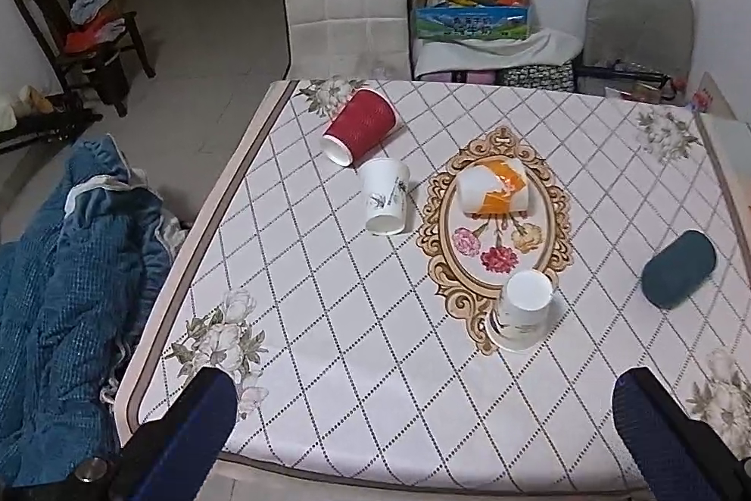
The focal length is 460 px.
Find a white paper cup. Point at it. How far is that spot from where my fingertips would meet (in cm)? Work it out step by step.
Where the fingertips would meet: at (427, 351), depth ≈ 13.1 cm
White paper cup: at (382, 180), depth ≈ 70.2 cm
Forward = object depth - fingertip depth = 70.2 - 13.1 = 57.1 cm
Right of the fingertips ≈ -6.9 cm
Down from the fingertips ≈ -11.2 cm
Total distance = √(forward² + right² + down²) = √(57.1² + (-6.9)² + (-11.2)²) = 58.6 cm
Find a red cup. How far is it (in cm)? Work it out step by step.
Pixel: (366, 121)
Opposite edges: (331, 159), (384, 98)
Apparent size = √((384 - 331)² + (159 - 98)²) = 81 px
Real size ≈ 14.0 cm
Depth = focal length · real size / apparent size = 460 · 14.0 / 81 = 79.5 cm
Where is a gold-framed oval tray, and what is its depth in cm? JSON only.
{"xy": [475, 255], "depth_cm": 68.5}
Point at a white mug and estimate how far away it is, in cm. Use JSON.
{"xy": [525, 299], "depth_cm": 51.5}
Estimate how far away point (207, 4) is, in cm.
275.1
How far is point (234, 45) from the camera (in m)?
2.380
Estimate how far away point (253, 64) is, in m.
2.254
